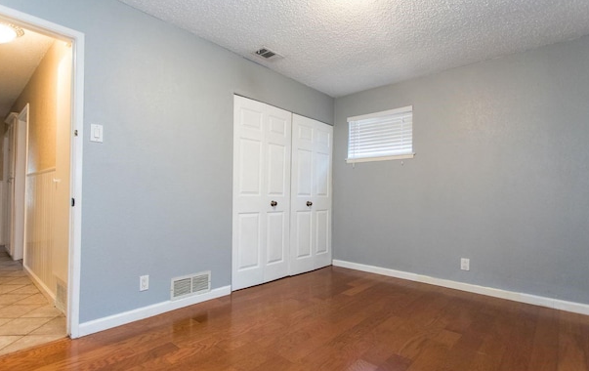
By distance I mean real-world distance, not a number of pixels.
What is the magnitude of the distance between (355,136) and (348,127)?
0.54 ft

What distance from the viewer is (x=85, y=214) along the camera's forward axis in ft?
6.81

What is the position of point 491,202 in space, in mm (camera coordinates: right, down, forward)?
(1982, 171, 3121)

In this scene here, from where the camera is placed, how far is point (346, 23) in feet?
8.29

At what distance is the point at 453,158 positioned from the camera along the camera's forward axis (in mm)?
3358

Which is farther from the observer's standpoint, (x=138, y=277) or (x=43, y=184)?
(x=43, y=184)

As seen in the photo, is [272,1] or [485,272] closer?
[272,1]

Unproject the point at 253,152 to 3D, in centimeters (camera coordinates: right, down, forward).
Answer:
(-44, -35, 330)

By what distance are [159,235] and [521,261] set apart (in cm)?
329

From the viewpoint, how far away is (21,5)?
182cm

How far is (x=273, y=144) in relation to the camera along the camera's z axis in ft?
11.6

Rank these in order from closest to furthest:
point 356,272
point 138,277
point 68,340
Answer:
point 68,340
point 138,277
point 356,272

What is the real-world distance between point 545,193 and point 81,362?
3.79 metres

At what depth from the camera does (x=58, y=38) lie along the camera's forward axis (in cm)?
205

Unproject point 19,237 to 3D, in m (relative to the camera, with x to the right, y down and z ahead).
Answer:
(-3.93, 0.74, 4.33)

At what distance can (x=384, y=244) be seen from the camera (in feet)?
12.6

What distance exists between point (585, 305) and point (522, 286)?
1.43 ft

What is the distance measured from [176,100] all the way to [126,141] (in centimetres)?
56

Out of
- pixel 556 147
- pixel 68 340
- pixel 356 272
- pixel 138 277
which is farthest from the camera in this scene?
pixel 356 272

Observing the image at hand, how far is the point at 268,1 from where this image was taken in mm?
2247

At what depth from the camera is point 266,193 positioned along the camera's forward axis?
344 centimetres

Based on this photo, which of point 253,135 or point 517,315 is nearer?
point 517,315

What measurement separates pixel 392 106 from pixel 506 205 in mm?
1648
